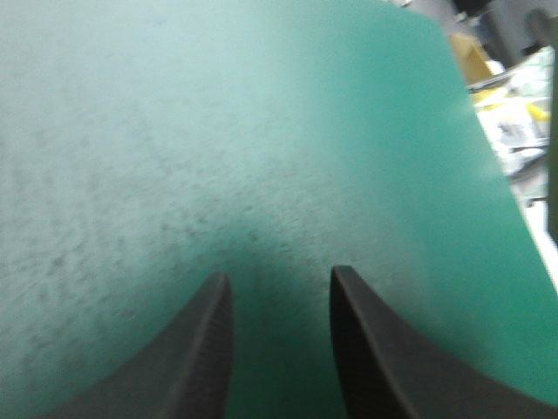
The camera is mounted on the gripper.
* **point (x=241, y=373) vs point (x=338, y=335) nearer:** point (x=338, y=335)
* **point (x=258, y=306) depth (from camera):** 33 cm
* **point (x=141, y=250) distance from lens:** 30 cm
